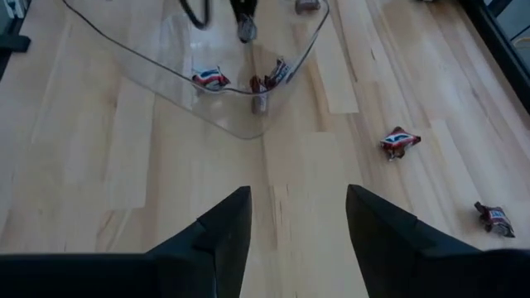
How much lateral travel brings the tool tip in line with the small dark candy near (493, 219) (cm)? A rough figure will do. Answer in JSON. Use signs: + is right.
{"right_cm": 23}
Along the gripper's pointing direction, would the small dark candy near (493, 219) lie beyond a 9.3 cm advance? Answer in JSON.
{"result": true}
